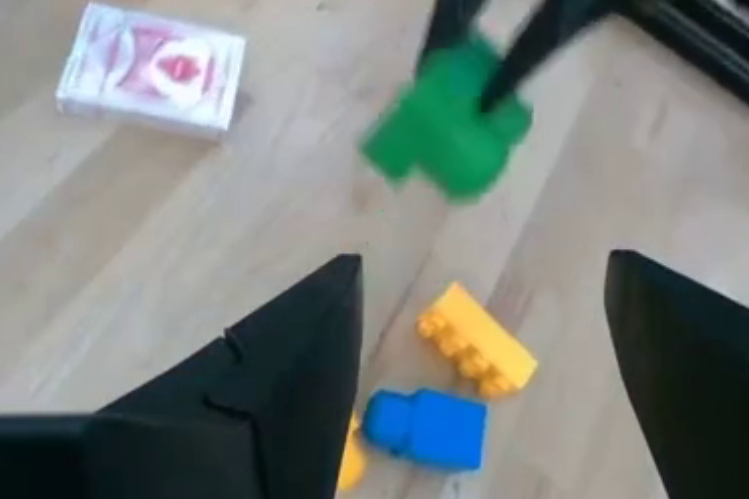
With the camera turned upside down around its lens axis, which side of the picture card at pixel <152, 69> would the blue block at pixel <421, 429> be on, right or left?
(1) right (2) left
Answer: (2)
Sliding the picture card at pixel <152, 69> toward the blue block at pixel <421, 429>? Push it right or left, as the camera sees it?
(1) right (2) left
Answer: (1)
